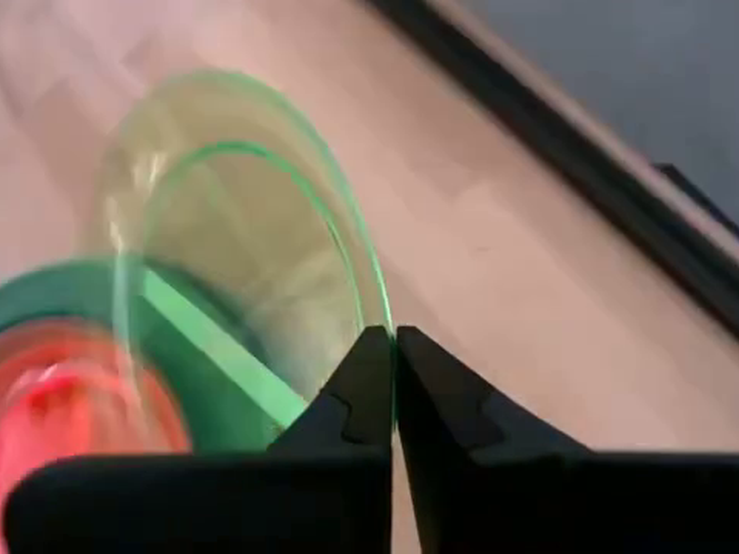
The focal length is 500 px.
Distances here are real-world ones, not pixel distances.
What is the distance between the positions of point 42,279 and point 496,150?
0.269 m

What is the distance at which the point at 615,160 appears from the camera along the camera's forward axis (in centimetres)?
26.4

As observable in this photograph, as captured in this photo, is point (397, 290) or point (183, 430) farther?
point (397, 290)

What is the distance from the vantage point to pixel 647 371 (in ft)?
0.819

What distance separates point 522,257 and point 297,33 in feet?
0.682

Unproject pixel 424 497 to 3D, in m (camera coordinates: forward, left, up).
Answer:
(0.083, -0.009, -0.037)

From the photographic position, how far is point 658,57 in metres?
0.284

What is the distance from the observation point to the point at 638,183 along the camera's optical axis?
0.260 metres

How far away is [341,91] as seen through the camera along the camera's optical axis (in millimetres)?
314

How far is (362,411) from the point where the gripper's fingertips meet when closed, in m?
0.042

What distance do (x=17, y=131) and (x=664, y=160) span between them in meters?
0.427

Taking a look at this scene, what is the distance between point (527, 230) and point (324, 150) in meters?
0.128

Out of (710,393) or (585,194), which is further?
(585,194)

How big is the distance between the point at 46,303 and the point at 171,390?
0.314 ft

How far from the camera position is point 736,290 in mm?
241

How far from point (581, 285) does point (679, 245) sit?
0.047 m

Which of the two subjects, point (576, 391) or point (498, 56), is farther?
point (498, 56)

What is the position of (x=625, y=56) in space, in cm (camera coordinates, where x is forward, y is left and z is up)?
(28.7, -14.3, 12.4)

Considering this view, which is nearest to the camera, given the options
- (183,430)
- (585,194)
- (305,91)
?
(183,430)

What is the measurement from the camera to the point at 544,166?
0.279 m

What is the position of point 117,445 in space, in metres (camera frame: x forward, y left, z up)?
(0.262, 0.137, -0.092)

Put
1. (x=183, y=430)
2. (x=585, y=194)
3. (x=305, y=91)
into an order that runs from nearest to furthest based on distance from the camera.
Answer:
1. (x=183, y=430)
2. (x=585, y=194)
3. (x=305, y=91)

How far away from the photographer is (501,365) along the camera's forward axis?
10.31 inches

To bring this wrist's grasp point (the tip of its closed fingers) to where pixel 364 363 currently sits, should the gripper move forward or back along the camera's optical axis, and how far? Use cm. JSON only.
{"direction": "back", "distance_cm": 2.5}

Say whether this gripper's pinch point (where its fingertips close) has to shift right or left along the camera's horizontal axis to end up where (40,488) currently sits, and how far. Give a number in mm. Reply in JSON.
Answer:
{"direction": "left", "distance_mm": 27}

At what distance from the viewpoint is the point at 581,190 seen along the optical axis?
10.68 inches

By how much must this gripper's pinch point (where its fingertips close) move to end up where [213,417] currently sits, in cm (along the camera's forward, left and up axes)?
(13.1, 8.1, -5.0)
